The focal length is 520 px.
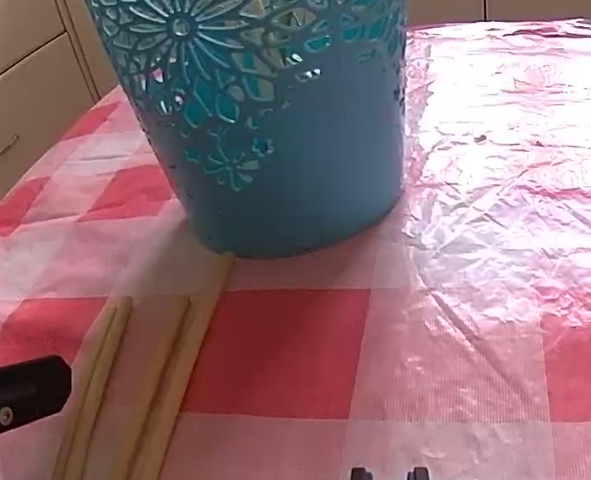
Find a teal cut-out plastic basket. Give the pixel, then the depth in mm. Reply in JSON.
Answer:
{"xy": [262, 73], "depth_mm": 158}

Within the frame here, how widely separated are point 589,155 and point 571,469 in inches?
6.59

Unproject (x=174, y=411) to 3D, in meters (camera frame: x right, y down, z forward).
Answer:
(-0.040, 0.053, 0.158)

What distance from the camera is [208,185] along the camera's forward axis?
194mm

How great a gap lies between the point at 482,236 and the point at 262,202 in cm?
8.4

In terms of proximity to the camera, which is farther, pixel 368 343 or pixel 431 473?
pixel 368 343

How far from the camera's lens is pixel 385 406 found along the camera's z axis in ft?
0.46

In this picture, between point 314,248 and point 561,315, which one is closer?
point 561,315

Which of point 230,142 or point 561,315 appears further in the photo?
point 230,142

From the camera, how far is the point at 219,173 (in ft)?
0.61

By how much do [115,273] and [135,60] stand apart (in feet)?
0.34

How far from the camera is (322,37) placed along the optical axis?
156 millimetres

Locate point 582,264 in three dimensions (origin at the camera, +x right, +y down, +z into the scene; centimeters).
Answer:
(10.2, 0.5, 16.7)

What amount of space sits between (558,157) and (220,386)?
0.604 feet

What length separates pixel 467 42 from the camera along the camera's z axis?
368mm

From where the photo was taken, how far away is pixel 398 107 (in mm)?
198

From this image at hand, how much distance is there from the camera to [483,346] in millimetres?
149

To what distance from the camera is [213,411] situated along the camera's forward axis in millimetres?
155
